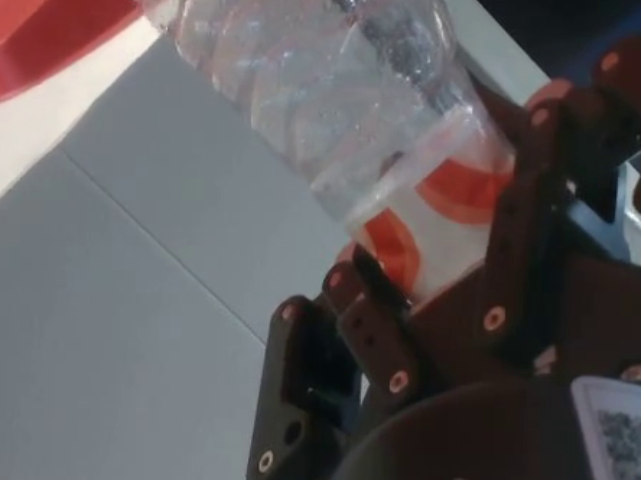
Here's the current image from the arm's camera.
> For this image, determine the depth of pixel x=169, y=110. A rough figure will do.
roughly 1.2 metres
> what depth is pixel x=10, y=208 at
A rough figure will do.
roughly 1.3 metres
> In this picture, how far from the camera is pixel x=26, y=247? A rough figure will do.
roughly 1.3 metres
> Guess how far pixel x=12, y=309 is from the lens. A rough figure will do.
roughly 1.3 metres
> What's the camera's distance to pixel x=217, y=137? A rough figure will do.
roughly 1.3 metres
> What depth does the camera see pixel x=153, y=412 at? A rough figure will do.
roughly 1.3 metres
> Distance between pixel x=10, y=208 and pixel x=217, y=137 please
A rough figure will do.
roughly 0.3 metres
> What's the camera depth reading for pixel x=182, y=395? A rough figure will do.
roughly 1.3 metres
